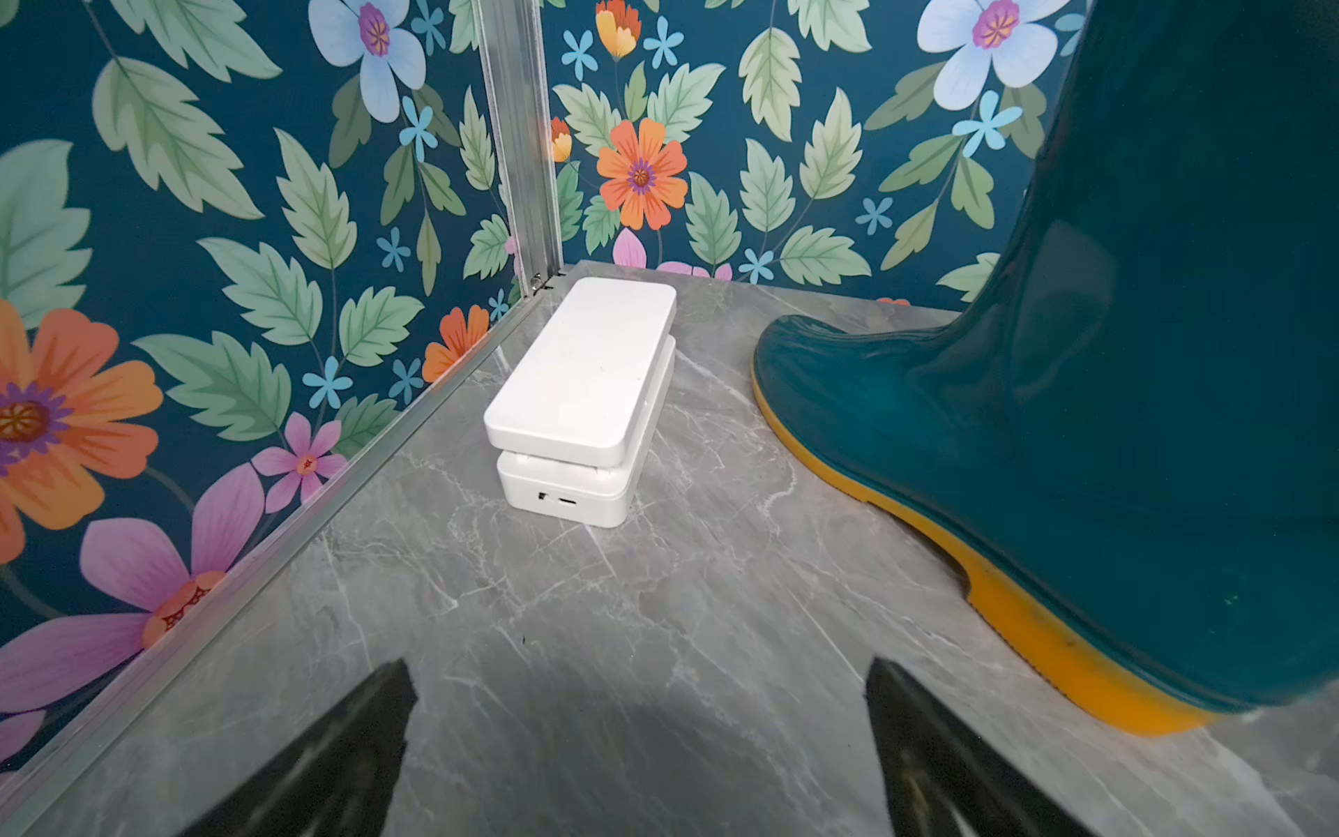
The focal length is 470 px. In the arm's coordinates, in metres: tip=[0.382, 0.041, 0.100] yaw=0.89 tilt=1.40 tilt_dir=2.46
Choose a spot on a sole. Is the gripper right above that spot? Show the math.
Sole: at (1090, 678)
Where the gripper would land: (647, 828)
Gap right in the image ≈ 0.158 m
Gap up in the image ≈ 0.035 m
Image right, in the arm's axes = (cos(yaw), sin(yaw)) = (cos(0.89), sin(0.89)) = (0.629, 0.777)
Image up, in the arm's axes = (-sin(yaw), cos(yaw)) = (-0.777, 0.629)
Move = gap right × image right + gap up × image up = 0.158 × (0.629, 0.777) + 0.035 × (-0.777, 0.629) = (0.072, 0.145) m
New position = tip + move = (0.382, 0.041) + (0.072, 0.145) = (0.454, 0.186) m
Distance to move = √(0.072² + 0.145²) = 0.162 m
Lined up (within 0.02 m)? 0.162 ≥ 0.02, so no
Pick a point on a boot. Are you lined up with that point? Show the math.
Boot: at (1099, 440)
Where the gripper would land: (647, 828)
Gap right in the image ≈ 0.148 m
Gap up in the image ≈ 0.073 m
Image right, in the arm's axes = (cos(yaw), sin(yaw)) = (cos(0.89), sin(0.89)) = (0.629, 0.777)
Image up, in the arm's axes = (-sin(yaw), cos(yaw)) = (-0.777, 0.629)
Move = gap right × image right + gap up × image up = 0.148 × (0.629, 0.777) + 0.073 × (-0.777, 0.629) = (0.036, 0.161) m
New position = tip + move = (0.382, 0.041) + (0.036, 0.161) = (0.418, 0.202) m
Distance to move = √(0.036² + 0.161²) = 0.165 m
Lined up (within 0.02 m)? 0.165 ≥ 0.02, so no
